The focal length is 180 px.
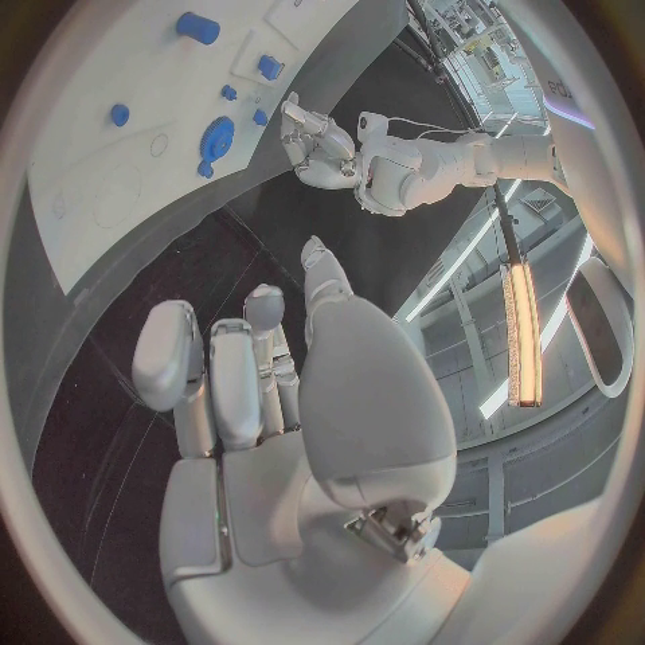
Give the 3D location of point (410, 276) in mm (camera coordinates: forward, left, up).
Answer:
(1240, -699, 276)

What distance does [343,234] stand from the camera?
3.564 feet

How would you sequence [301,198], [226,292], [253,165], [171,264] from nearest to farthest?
1. [253,165]
2. [171,264]
3. [226,292]
4. [301,198]

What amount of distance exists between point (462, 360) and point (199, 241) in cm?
320.0

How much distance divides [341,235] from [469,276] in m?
2.981

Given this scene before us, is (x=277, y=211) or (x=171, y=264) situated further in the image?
(x=277, y=211)

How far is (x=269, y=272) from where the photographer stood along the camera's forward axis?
92.7 centimetres

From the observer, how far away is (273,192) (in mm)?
925

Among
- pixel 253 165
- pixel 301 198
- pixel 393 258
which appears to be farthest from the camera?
pixel 393 258

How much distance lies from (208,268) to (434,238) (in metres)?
1.431

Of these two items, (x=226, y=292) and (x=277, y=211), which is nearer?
(x=226, y=292)

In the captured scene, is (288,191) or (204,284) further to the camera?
(288,191)

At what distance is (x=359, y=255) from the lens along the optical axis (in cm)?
115.7

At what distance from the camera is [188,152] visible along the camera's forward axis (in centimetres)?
16.2

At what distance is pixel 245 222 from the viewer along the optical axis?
0.869 metres

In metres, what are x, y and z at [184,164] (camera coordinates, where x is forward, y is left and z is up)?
(0.171, 0.181, 0.172)

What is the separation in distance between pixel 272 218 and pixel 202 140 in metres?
0.870

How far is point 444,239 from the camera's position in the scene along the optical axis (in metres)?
1.114

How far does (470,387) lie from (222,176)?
3.024m

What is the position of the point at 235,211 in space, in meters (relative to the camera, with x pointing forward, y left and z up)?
(0.832, 0.430, 0.466)

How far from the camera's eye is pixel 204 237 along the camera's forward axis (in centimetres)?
69.7

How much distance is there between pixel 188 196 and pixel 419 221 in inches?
50.94

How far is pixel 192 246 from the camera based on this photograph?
2.139 ft
